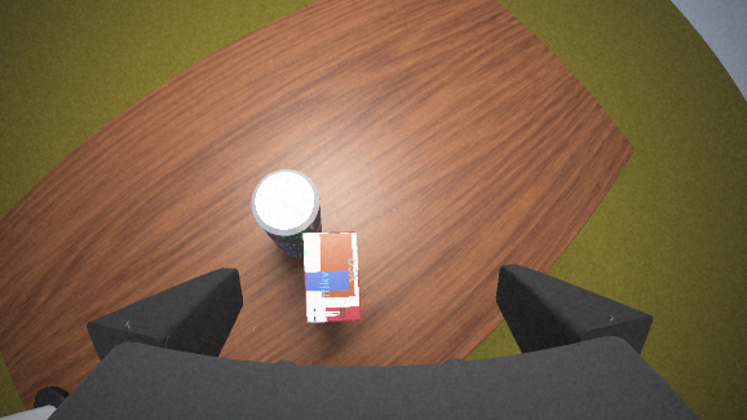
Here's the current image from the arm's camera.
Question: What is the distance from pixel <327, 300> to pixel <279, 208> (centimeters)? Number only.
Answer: 8.1

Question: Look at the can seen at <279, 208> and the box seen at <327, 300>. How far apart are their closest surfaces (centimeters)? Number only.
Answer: 0.8

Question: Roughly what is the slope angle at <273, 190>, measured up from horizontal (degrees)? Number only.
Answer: 0

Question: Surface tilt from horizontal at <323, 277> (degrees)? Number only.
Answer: 0

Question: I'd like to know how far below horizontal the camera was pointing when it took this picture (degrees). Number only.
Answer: 73

